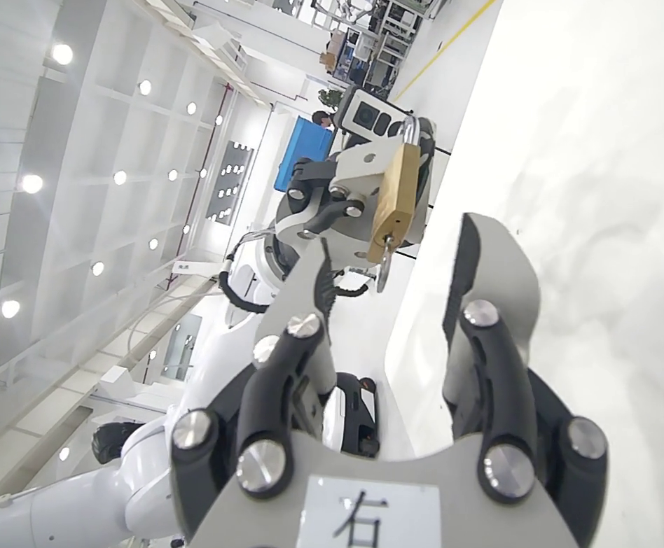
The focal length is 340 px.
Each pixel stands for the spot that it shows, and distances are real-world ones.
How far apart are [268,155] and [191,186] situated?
153.1cm

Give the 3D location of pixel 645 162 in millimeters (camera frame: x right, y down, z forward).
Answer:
(179, -63, 158)

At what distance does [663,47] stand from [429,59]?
440.2 centimetres

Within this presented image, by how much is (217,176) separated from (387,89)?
348.0 centimetres

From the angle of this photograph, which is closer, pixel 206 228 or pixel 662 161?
pixel 662 161

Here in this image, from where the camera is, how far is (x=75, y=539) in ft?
1.24

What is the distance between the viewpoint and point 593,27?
214 millimetres

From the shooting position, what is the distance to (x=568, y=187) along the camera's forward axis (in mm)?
215

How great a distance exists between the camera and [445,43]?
10.500 feet

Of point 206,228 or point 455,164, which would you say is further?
point 206,228

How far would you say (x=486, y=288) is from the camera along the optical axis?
8.3 cm

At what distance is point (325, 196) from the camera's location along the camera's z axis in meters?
0.18

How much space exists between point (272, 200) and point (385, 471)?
21.682 feet

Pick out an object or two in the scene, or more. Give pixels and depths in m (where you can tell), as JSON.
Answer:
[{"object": "shackle", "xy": [412, 132], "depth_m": 0.135}, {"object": "silver key", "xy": [385, 266]}]

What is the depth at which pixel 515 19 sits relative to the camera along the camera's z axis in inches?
13.56

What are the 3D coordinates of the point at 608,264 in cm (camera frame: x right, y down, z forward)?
(16.1, -0.4, 17.3)

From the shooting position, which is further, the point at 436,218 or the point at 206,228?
the point at 206,228

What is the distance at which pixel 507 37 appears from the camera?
1.163ft
